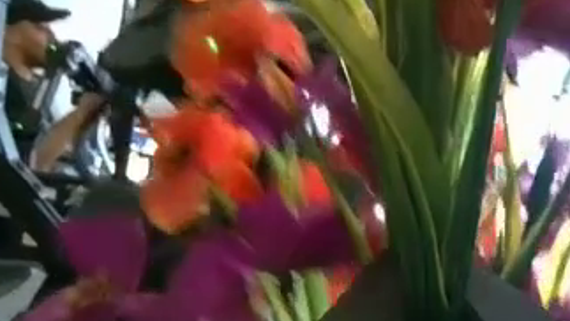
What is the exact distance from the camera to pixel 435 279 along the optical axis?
3.59 inches

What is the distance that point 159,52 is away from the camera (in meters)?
0.291

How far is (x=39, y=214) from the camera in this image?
1.594ft

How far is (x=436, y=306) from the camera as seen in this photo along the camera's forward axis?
0.090 m

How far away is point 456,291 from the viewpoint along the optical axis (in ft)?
0.273

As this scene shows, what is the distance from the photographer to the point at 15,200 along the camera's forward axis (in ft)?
1.583

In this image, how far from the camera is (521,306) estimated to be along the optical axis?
0.242ft
